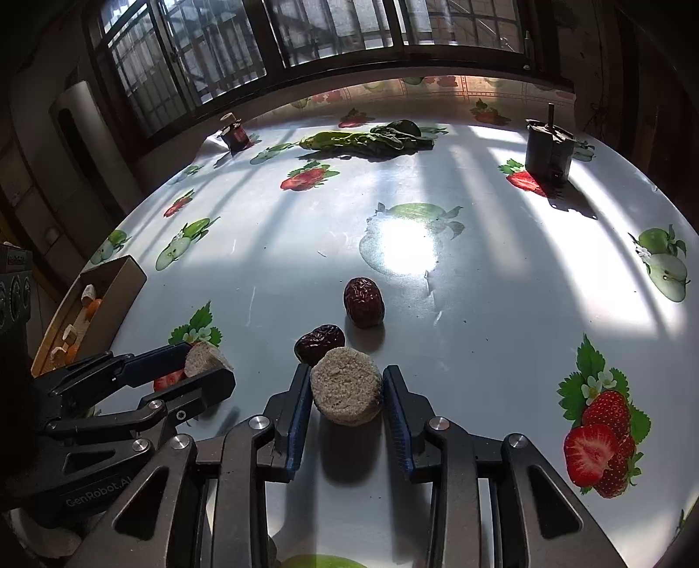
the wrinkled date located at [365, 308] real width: 21 millimeters.
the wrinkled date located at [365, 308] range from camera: 143 millimeters.
